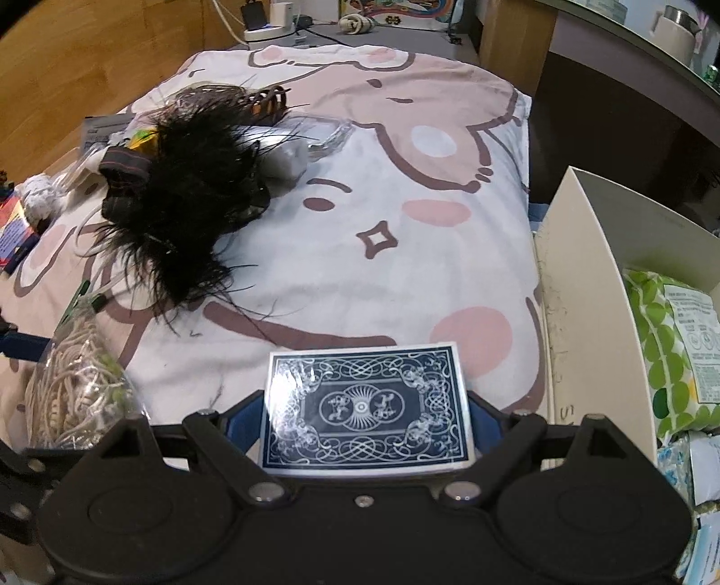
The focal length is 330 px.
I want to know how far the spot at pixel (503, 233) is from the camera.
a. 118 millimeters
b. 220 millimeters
b
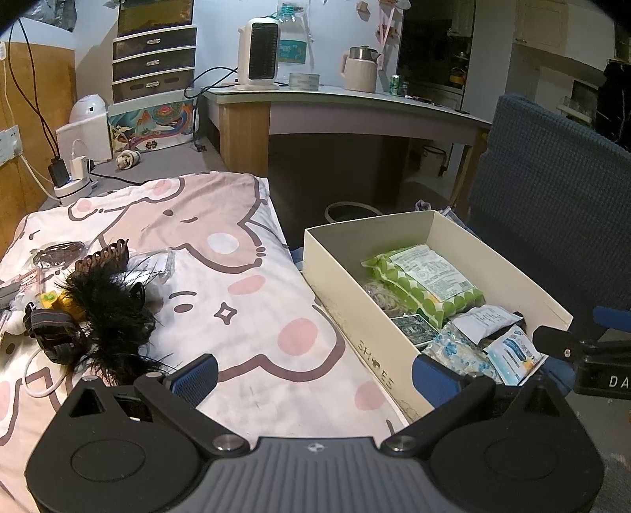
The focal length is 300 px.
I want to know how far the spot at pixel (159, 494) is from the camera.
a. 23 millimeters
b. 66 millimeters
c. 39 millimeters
c
